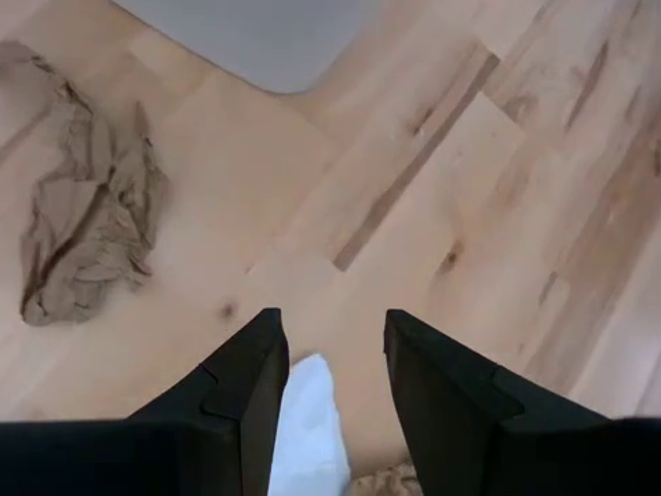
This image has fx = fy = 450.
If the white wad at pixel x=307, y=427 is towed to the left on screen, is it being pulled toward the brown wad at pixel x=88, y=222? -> yes
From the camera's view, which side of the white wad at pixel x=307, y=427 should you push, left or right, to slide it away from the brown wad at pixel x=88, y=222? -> left
